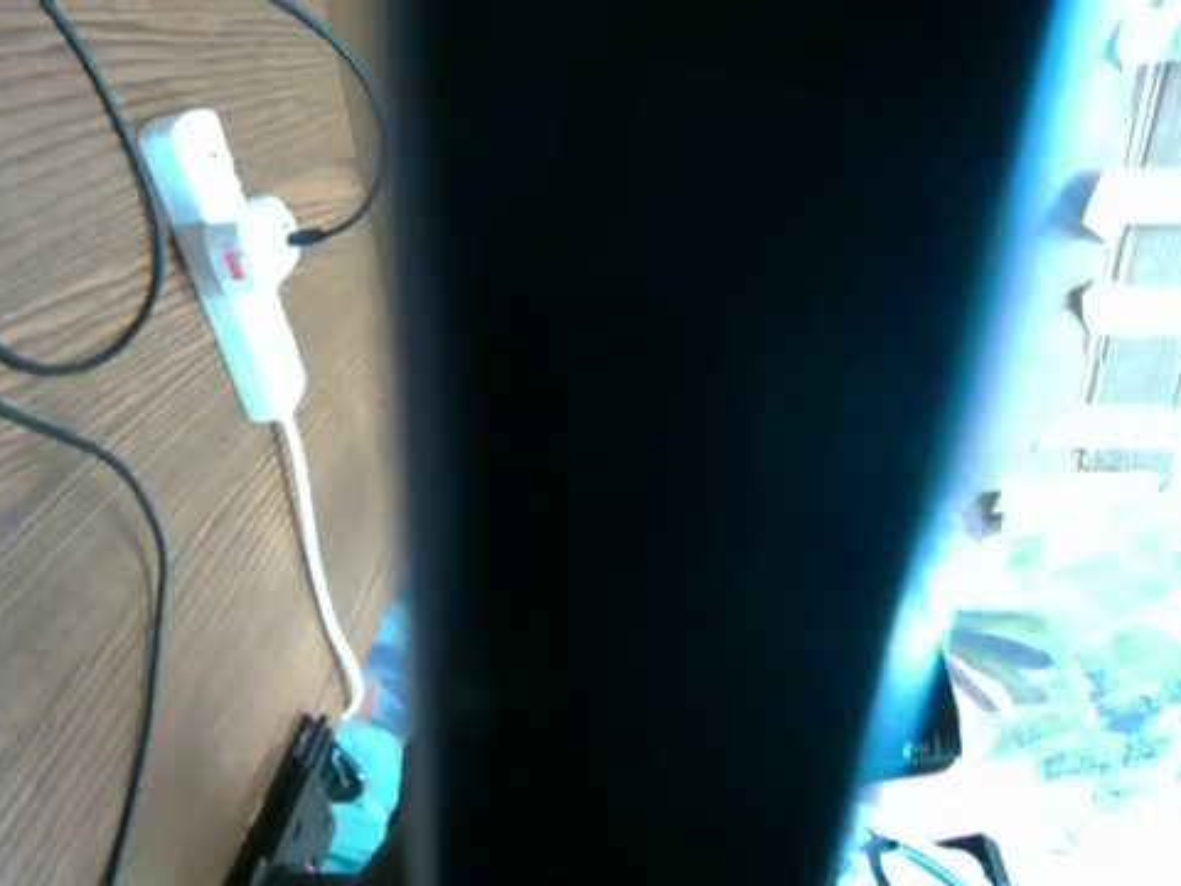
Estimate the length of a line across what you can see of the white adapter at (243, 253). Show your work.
Real size ≈ 20.1 cm
Edge pixels: (189, 111), (299, 399)
Size in the image = sqrt((299 - 189)^2 + (399 - 111)^2) = 308 px
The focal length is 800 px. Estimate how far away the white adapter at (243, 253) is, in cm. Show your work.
Distance = focal length * real size / size in the image = 800 * 20.1 / 308 = 52.2 cm
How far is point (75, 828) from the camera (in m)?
0.380
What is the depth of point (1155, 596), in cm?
95.3
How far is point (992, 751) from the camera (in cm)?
109.1
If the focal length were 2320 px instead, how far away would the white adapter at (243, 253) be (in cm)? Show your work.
Distance = focal length * real size / size in the image = 2320 * 20.1 / 308 = 151.4 cm
